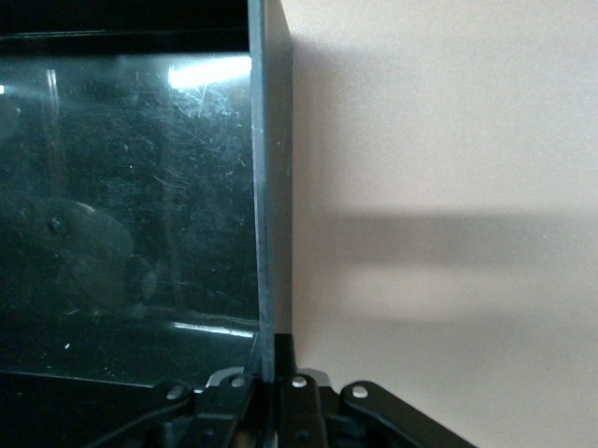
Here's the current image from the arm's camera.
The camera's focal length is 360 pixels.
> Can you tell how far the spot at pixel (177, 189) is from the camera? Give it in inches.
8.1
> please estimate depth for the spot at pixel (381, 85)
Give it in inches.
7.5
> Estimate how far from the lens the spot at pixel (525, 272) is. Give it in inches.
7.7
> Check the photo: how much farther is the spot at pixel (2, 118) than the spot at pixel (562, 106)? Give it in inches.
1.2
